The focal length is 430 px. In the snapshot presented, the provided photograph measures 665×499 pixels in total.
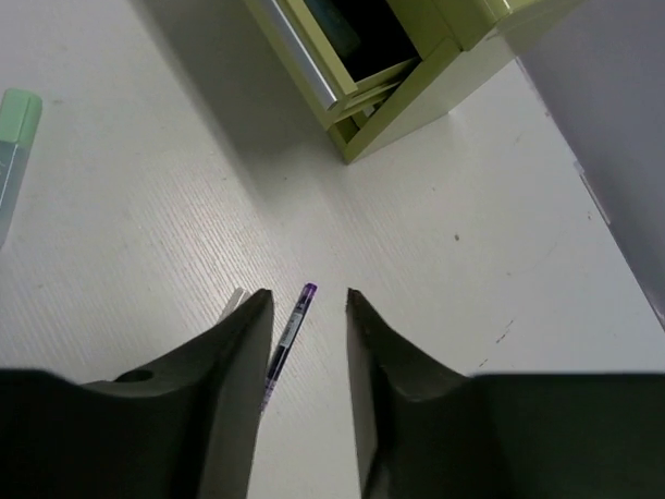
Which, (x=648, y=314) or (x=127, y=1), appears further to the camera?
(x=648, y=314)

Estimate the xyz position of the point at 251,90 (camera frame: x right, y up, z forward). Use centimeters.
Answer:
(-7.4, 14.6, 39.3)

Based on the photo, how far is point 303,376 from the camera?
35.1 centimetres

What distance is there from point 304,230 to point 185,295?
116 mm

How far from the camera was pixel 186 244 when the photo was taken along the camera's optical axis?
341 mm

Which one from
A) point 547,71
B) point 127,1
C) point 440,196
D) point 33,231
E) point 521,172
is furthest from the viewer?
point 547,71

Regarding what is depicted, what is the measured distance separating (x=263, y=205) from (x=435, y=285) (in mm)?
184

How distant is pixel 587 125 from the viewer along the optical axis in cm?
53.5

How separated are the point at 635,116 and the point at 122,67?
540 mm

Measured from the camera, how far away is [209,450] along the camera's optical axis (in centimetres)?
7.0

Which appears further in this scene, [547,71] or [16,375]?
[547,71]

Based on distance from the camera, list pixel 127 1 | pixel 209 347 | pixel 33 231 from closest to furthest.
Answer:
1. pixel 209 347
2. pixel 33 231
3. pixel 127 1

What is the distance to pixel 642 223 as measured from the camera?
0.53 m

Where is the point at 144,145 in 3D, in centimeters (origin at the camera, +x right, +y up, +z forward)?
(-15.4, 8.5, 34.6)

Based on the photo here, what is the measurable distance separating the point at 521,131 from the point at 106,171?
0.45m

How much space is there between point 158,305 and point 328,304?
5.48 inches

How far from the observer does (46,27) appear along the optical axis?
1.109 feet

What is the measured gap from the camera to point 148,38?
0.37 meters

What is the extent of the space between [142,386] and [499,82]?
0.55 meters

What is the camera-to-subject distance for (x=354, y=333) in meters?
0.11

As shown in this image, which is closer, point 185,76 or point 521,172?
point 185,76

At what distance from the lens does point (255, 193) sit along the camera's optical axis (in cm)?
37.2

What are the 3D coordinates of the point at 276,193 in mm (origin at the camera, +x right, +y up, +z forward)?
(-49, 50, 379)
